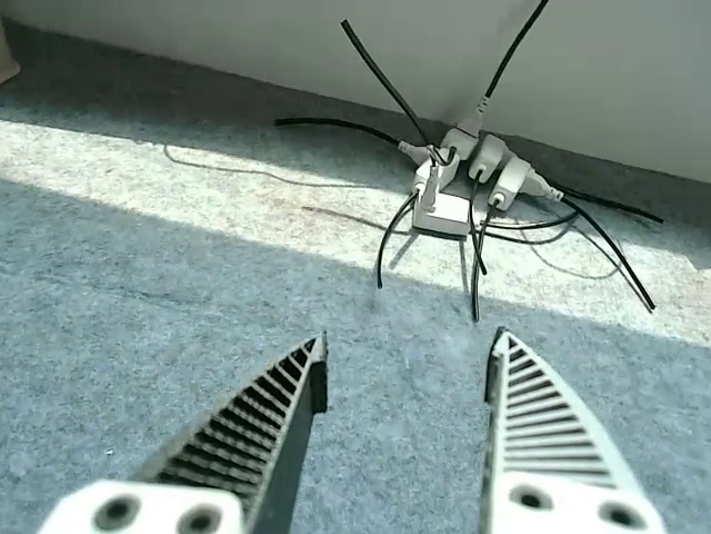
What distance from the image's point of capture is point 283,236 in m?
0.408

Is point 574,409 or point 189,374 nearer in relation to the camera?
point 574,409

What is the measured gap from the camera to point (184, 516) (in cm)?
6.9

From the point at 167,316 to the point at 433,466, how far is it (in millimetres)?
202

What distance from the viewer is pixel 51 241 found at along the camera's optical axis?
37.2 centimetres

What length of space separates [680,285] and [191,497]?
481mm

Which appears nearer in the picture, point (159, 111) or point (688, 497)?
point (688, 497)

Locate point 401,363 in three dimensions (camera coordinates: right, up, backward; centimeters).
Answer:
(3.2, -6.6, -35.1)

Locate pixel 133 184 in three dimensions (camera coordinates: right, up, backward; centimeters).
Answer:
(-18.5, 7.1, -42.0)

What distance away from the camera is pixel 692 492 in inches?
12.70

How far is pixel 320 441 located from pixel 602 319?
248 millimetres

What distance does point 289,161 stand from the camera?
1.529ft

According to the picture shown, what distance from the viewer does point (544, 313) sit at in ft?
1.310

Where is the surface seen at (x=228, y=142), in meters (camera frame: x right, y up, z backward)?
(-0.120, 0.118, -0.471)

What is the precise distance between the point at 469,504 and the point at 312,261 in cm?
20.2

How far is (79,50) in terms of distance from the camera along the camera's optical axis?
0.528 m

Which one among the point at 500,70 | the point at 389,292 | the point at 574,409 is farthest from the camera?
the point at 500,70

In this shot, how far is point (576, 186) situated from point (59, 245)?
18.39 inches

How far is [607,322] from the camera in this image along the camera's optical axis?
403 mm

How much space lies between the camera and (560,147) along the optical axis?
1.834 feet

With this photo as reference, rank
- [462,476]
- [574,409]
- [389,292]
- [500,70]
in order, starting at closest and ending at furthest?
[574,409], [462,476], [389,292], [500,70]

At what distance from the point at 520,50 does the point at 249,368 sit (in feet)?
1.316

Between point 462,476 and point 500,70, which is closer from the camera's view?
point 462,476
